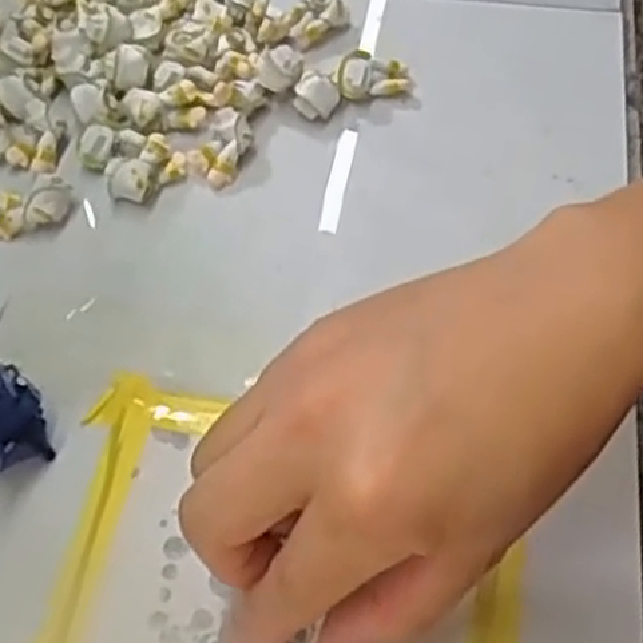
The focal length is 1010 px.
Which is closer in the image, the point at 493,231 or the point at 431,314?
the point at 431,314

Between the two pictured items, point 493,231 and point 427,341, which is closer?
point 427,341

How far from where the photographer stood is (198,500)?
0.255 meters

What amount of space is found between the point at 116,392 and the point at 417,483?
0.480ft

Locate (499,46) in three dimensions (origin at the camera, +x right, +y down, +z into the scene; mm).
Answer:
(80, -124, 443)

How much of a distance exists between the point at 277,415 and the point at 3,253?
0.173m

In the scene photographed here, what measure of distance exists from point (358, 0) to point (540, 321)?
0.271m

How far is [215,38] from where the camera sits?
1.397ft

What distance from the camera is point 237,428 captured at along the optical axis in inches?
10.23

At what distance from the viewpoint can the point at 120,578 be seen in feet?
1.000

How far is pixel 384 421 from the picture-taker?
23.3cm

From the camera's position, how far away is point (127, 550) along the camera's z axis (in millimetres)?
309

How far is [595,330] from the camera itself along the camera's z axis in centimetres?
24.4

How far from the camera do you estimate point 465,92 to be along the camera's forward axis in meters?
0.425

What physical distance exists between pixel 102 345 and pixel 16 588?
85mm

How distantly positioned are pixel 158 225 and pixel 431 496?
0.198 meters

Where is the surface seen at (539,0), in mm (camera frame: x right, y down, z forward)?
(103, -152, 465)

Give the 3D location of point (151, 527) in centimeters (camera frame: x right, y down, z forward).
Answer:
(-5.1, 6.1, 31.2)

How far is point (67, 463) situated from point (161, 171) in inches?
4.89

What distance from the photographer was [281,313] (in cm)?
36.0
